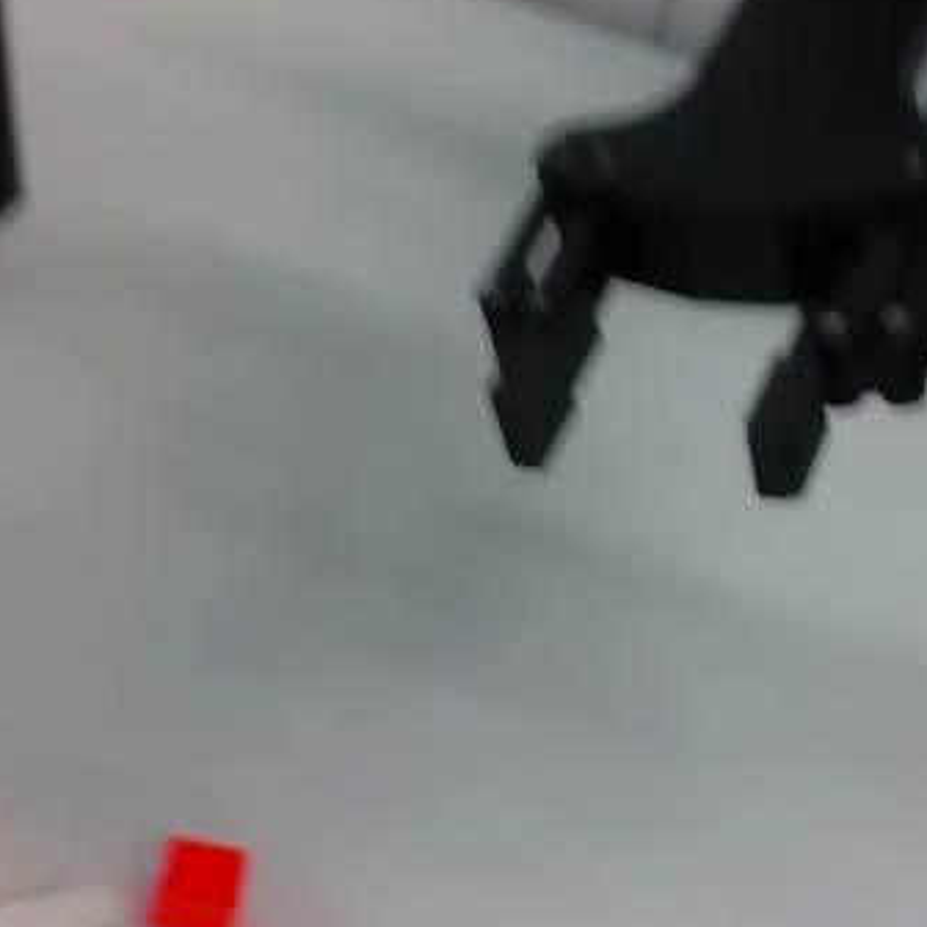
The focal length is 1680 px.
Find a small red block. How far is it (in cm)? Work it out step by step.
Location: (194, 903)
Endpoints: (157, 882), (238, 899)
Span in the image = sqrt((238 - 157)^2 + (899 - 882)^2) = 83 px
Actual span ≈ 1.6 cm
Distance = focal length * actual span / span in the image = 1680 * 1.6 / 83 = 32.4 cm
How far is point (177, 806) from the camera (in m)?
0.349
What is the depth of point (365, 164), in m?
0.618
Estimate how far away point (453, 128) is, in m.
0.665
